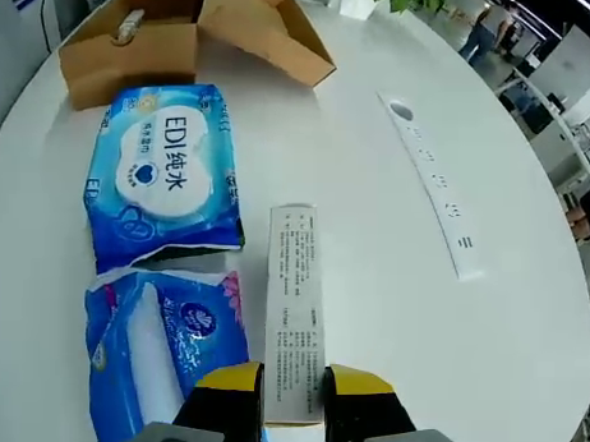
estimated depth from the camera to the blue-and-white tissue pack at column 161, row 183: 17 cm
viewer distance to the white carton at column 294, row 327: 12 cm
